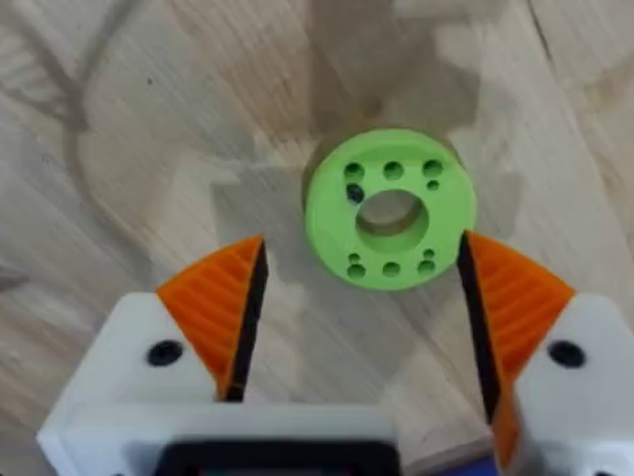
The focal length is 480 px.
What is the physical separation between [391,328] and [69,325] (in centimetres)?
19.4

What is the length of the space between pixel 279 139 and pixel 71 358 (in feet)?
0.64

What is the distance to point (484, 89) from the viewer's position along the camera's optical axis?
0.23 metres

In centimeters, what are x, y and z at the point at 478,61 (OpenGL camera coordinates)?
(7.8, 8.5, -22.6)

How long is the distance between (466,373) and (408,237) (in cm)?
12.8

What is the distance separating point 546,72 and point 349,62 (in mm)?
97

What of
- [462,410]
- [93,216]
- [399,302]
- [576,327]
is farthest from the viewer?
[462,410]

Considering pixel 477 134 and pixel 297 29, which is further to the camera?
pixel 477 134

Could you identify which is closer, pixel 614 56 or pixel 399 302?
pixel 614 56

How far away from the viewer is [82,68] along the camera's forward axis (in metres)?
0.23

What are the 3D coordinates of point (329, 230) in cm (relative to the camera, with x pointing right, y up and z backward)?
(0.7, 0.4, -24.7)

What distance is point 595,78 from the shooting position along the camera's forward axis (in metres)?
0.23

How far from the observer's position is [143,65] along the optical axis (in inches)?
8.92

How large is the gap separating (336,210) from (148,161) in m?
0.10

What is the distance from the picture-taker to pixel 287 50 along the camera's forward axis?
0.22 meters

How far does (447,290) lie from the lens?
0.29m

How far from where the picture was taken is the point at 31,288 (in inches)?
11.26

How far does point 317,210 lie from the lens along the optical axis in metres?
0.24

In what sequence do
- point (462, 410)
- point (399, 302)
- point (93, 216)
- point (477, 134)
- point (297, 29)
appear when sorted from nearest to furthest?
point (297, 29), point (477, 134), point (93, 216), point (399, 302), point (462, 410)

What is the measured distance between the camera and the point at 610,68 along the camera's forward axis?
8.96 inches

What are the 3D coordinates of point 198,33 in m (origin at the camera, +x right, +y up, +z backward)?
(-0.053, 0.092, -0.220)

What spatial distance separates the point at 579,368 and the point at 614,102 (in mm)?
169
